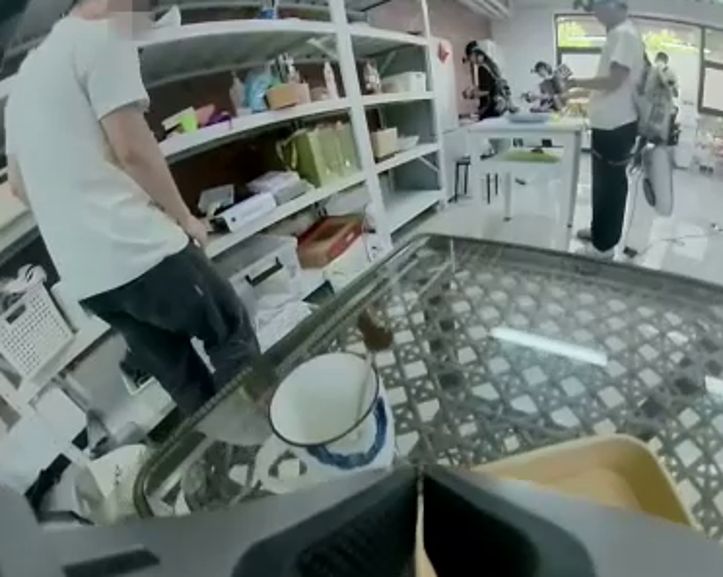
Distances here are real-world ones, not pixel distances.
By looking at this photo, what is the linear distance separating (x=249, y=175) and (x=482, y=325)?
1805 mm

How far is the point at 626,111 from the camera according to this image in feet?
3.101

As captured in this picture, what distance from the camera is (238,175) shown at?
1.703 meters

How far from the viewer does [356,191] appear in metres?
2.334

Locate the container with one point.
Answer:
(603, 480)

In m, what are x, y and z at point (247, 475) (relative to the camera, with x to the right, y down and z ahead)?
(-0.117, 0.176, 0.248)

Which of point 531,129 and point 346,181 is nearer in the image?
point 531,129

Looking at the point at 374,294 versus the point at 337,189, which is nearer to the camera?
the point at 374,294

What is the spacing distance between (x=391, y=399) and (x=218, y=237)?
1.118 m

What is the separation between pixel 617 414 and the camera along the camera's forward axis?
0.185 m

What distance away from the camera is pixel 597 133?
44.68 inches

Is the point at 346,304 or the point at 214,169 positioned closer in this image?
the point at 346,304

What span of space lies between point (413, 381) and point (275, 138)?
64.67 inches

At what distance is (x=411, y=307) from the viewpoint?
0.404 meters

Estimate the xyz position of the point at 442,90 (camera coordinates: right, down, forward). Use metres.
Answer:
(0.626, -1.728, 2.219)

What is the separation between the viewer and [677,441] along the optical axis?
0.139 metres

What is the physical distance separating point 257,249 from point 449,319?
1.147 m

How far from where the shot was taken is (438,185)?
2484 millimetres

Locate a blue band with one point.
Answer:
(358, 457)
